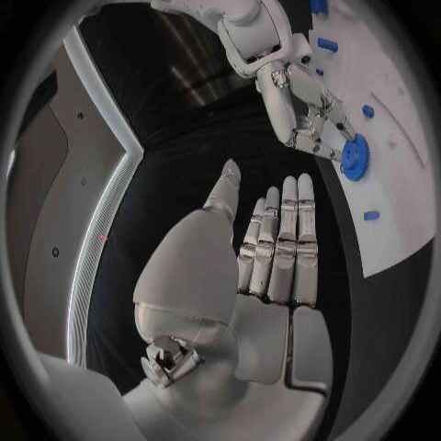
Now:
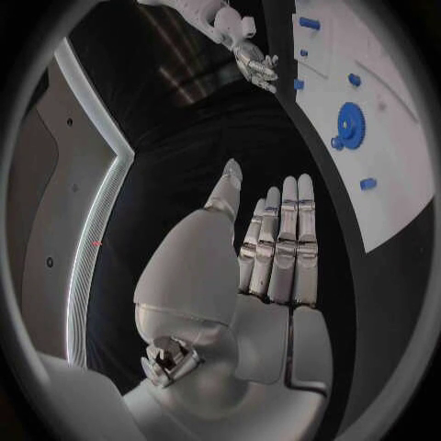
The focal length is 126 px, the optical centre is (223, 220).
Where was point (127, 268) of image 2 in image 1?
[132, 264]
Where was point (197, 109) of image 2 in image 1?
[207, 112]
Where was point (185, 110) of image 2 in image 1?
[195, 112]
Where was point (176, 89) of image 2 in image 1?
[188, 90]
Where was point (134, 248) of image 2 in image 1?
[140, 245]
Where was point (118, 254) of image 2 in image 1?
[124, 249]
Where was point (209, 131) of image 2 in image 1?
[219, 135]
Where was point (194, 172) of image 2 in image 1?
[202, 175]
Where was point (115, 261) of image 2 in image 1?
[120, 256]
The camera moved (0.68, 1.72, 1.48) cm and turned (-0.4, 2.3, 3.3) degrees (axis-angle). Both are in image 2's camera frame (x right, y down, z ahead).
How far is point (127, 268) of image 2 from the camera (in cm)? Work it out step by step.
Match in image 1: (132, 264)
Lens distortion: too large to triangulate
Depth ~ 72.2 cm
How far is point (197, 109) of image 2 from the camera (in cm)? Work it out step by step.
Match in image 1: (207, 112)
Lens distortion: too large to triangulate
Depth ~ 109.6 cm
